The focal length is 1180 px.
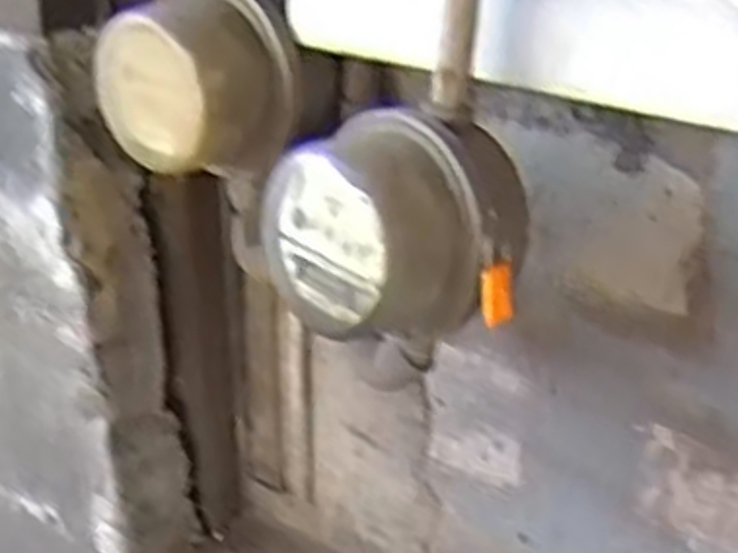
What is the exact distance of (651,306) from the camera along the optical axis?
0.995 m

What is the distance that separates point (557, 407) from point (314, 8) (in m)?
0.427

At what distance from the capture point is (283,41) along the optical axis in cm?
98.3

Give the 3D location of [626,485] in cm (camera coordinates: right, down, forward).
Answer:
(24.0, 19.6, 108.6)

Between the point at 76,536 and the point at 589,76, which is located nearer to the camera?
the point at 589,76

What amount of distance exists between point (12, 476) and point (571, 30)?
2.687 feet

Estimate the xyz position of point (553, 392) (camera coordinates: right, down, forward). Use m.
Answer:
(0.173, 0.109, 1.095)

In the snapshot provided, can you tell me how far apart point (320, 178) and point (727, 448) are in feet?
1.448

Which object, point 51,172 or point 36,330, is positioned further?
point 36,330

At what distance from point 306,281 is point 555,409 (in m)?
0.343

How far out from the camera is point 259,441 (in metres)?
1.315

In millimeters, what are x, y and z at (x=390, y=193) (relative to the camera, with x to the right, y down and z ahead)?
(15, -58, 830)

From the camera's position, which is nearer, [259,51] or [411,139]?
[411,139]

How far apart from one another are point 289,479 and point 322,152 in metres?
0.577

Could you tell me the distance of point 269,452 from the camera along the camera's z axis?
1314mm

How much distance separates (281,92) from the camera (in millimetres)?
990

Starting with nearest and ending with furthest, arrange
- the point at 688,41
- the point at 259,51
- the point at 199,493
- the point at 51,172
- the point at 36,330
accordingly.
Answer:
the point at 688,41, the point at 259,51, the point at 51,172, the point at 36,330, the point at 199,493

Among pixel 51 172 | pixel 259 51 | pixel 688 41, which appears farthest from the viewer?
pixel 51 172

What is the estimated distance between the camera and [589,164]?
3.198ft

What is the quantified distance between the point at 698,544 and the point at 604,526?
0.093 meters

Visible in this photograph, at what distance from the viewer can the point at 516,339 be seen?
109.2cm

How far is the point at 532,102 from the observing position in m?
0.976

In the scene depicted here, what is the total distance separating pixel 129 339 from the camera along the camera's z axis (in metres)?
1.186
